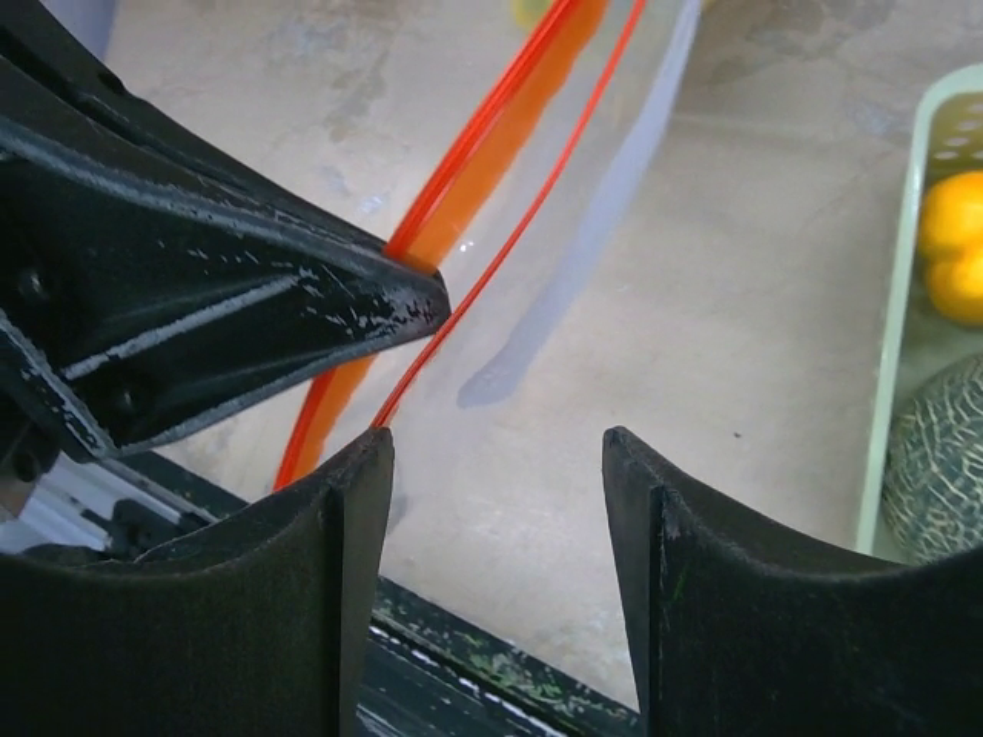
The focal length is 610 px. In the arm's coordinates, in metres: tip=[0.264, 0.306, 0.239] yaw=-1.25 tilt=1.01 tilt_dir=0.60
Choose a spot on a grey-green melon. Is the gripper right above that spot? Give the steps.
Grey-green melon: at (933, 472)
Going straight down, the gripper lands at: (659, 421)
Gap right in the image ≈ 0.116 m
Gap up in the image ≈ -0.016 m
Image right, in the arm's axes = (cos(yaw), sin(yaw)) = (cos(-1.25), sin(-1.25)) = (0.315, -0.949)
Image up, in the arm's axes = (-sin(yaw), cos(yaw)) = (0.949, 0.315)
Move = gap right × image right + gap up × image up = 0.116 × (0.315, -0.949) + (-0.016) × (0.949, 0.315) = (0.021, -0.115) m
Goal = tip + move = (0.264, 0.306) + (0.021, -0.115) = (0.285, 0.191) m
Length of the move = √(0.021² + (-0.115)²) = 0.117 m
Lined up (within 0.02 m)? 0.117 ≥ 0.02, so no
